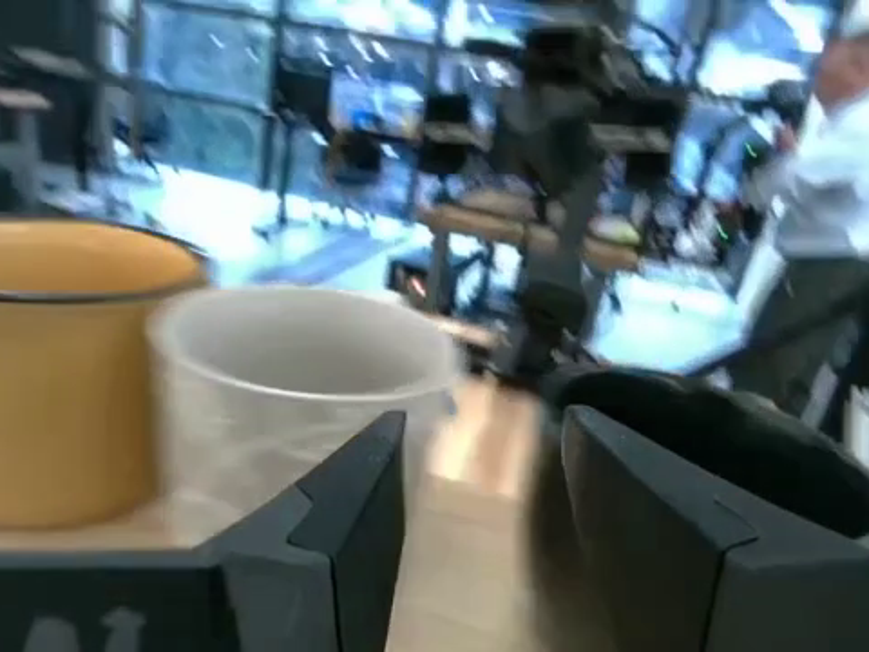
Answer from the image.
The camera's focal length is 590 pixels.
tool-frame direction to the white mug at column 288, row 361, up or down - Down.
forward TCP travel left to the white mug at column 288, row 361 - 130 mm.
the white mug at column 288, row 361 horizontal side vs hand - Left.
